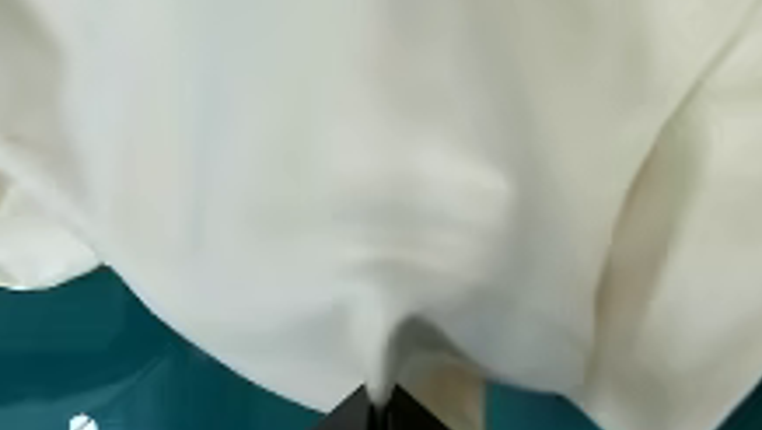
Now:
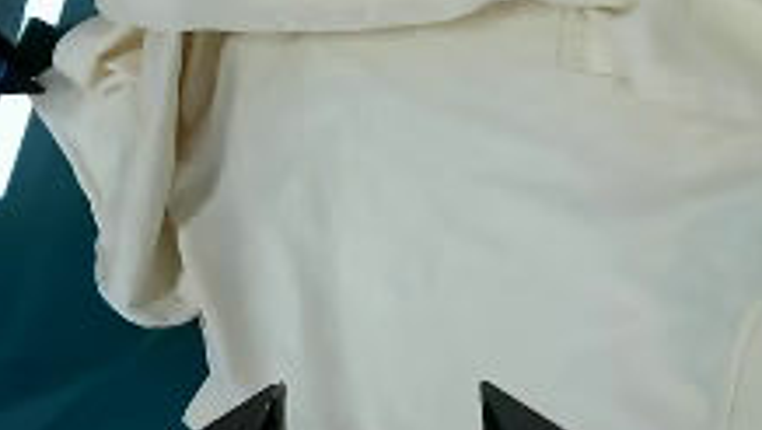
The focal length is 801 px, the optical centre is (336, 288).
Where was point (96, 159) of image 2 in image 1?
out of view
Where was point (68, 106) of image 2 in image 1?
out of view
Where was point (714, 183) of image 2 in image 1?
out of view
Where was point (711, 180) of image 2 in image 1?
out of view
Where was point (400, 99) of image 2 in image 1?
out of view
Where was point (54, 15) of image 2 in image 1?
out of view
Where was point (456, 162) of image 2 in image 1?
out of view
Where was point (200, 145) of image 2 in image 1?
out of view
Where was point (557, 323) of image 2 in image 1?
out of view
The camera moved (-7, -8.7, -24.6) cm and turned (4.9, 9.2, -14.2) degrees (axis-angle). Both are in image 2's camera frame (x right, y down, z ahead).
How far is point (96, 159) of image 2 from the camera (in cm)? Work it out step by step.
Same point in image 1: out of view, so can't triangulate
Depth by eye ~ 59.9 cm
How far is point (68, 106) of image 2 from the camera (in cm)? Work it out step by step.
Same point in image 1: out of view, so can't triangulate
Depth by eye ~ 60.0 cm
